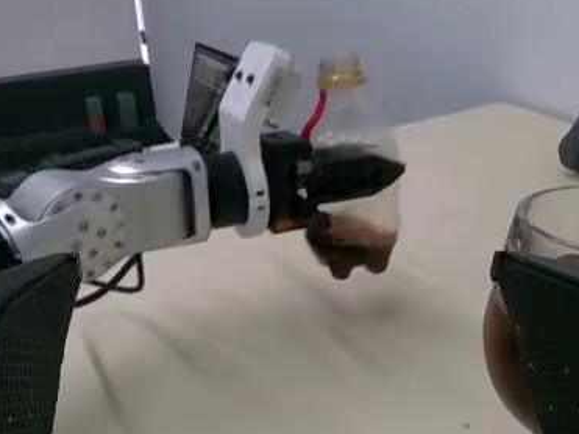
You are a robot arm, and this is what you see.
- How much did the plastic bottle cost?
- Can't tell from the photo.
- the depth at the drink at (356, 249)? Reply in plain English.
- Estimated at 17.0 inches.
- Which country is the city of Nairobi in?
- Kenya
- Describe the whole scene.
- A silver and white robot arm with a black gripper holds a clear plastic bottle with a little dark liquid in it above a pale table. A clear rounded container stands at the right, partly hidden by a black gripper finger. Behind the table are a pale wall and some dark equipment on the left.
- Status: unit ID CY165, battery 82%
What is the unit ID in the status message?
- CY165
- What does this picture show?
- A robot arm is holding a clear bottle over a pale tabletop, seen from between two dark gripper fingers.
